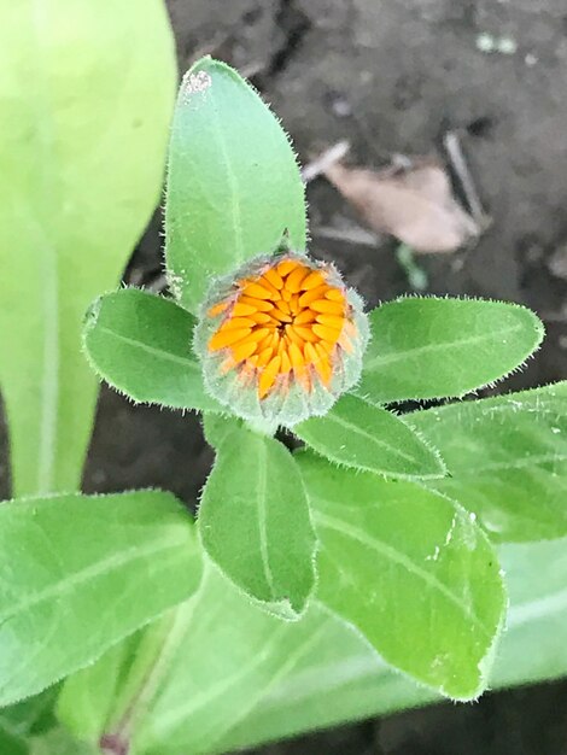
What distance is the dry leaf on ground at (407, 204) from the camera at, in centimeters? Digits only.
31.5

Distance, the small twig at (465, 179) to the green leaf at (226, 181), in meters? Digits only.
0.110

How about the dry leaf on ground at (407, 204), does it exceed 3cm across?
No

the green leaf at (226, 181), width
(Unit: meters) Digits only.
0.017

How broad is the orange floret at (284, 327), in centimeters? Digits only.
1.6

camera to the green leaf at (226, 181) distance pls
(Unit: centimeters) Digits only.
21.5

